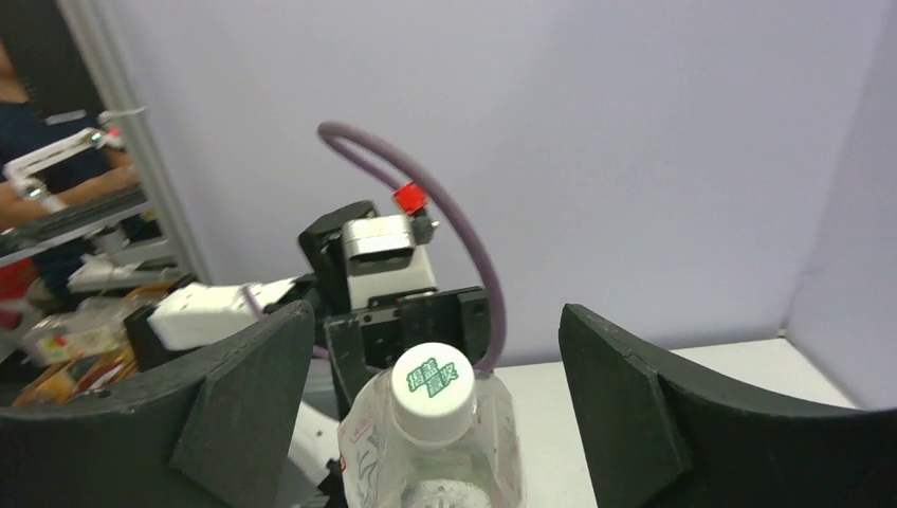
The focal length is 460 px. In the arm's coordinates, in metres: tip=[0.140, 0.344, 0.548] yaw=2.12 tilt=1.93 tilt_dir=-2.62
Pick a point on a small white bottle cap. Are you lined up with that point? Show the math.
Small white bottle cap: at (434, 399)
Spot straight below the gripper: (441, 365)
Offset right in the picture ~ -0.004 m
Offset up in the picture ~ -0.010 m
Picture right, in the arm's axes = (cos(yaw), sin(yaw)) = (cos(2.12), sin(2.12)) = (-0.522, 0.853)
Picture up, in the arm's axes = (-sin(yaw), cos(yaw)) = (-0.853, -0.522)
Move = offset right * picture right + offset up * picture up = -0.004 * (-0.522, 0.853) + (-0.010) * (-0.853, -0.522) = (0.011, 0.002) m
Target = tip + move = (0.140, 0.344) + (0.011, 0.002) = (0.151, 0.346) m
Distance to move = sqrt(0.011**2 + 0.002**2) = 0.011 m
Lined up (within 0.02 m)? 0.011 < 0.02, so yes
